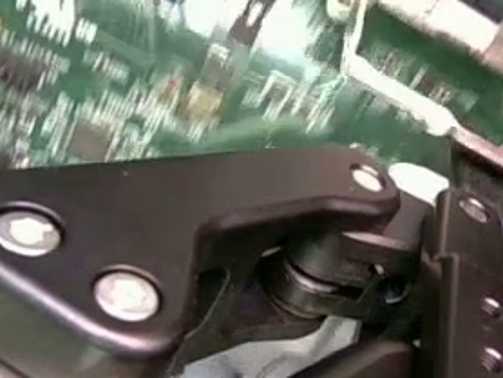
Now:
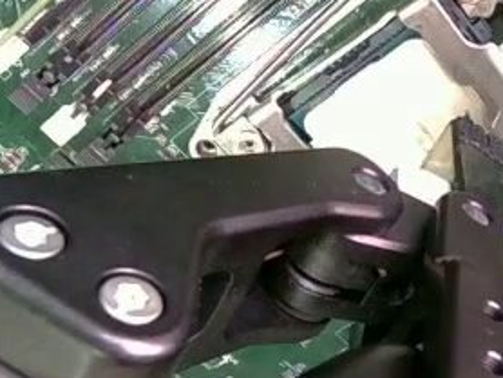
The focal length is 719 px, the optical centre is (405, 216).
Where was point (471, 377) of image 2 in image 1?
on the gripper
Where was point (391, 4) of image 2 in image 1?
out of view
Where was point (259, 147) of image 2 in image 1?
out of view
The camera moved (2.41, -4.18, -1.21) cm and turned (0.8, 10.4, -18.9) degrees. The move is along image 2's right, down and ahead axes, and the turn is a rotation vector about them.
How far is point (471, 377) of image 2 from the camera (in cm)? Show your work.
Match in image 1: it moves with the camera, so can't triangulate
Depth by eye ≈ 7.9 cm
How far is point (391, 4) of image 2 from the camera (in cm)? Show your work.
Match in image 1: out of view, so can't triangulate
Depth by eye ≈ 17.1 cm
